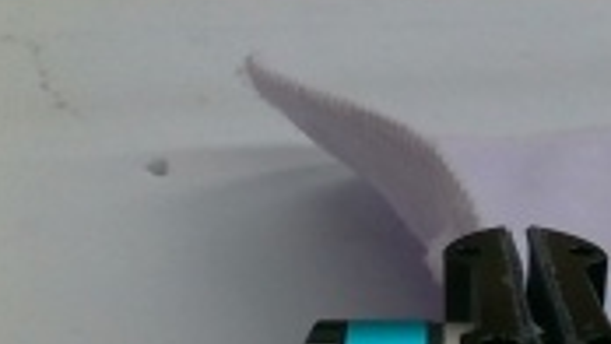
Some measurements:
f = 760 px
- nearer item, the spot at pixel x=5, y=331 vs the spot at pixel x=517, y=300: spot at pixel x=517, y=300
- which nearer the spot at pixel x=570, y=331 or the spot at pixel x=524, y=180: spot at pixel x=570, y=331
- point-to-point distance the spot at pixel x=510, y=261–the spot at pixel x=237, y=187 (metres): 0.13
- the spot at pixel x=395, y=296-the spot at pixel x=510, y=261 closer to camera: spot at pixel x=510, y=261
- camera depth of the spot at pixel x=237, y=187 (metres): 0.21
